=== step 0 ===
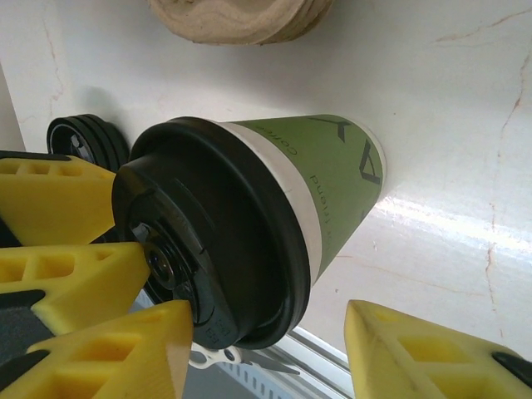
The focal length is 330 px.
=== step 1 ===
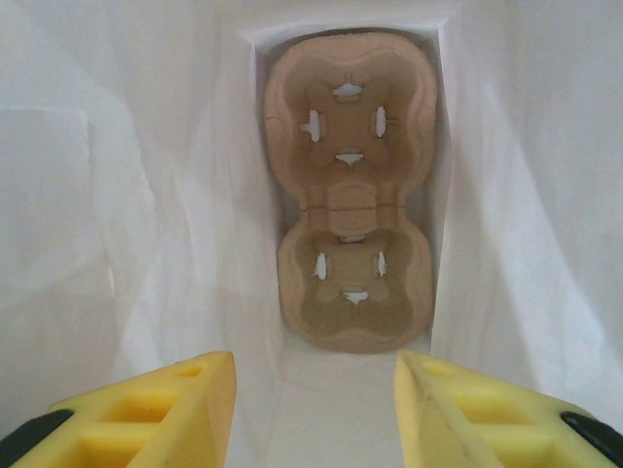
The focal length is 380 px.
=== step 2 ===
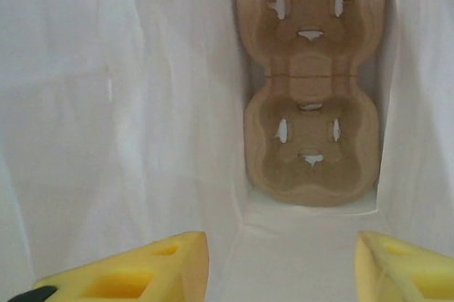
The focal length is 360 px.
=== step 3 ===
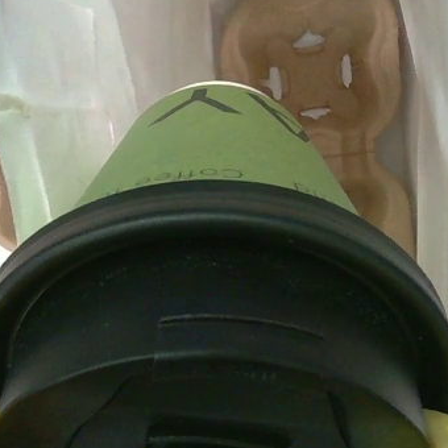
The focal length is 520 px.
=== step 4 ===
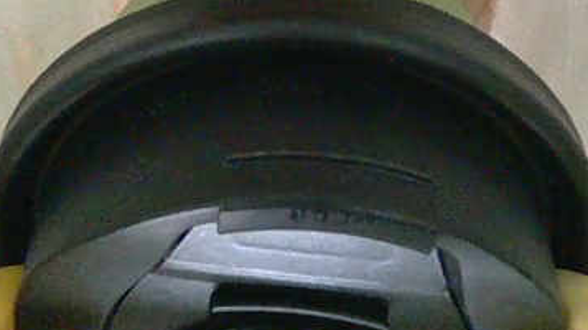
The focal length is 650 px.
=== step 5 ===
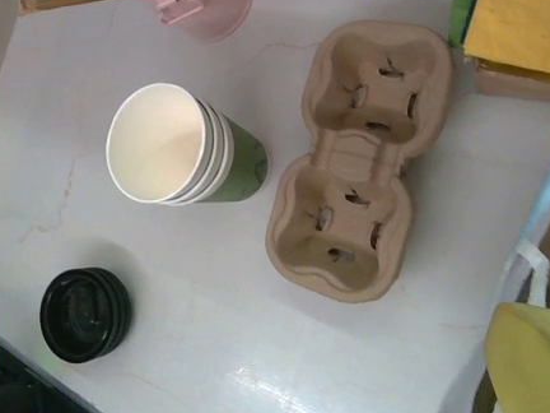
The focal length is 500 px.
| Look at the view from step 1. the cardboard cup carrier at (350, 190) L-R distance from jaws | 2.4 centimetres right |
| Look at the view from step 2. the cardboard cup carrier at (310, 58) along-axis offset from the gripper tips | 19.7 centimetres |
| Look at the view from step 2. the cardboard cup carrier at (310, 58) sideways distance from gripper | 2.3 centimetres right |
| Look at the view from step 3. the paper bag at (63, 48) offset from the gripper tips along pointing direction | 10.1 centimetres |
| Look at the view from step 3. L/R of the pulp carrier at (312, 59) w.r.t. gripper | right |
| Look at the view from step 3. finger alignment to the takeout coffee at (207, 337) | 0.1 centimetres left, then 3.5 centimetres up |
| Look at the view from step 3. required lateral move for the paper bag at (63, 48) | left |
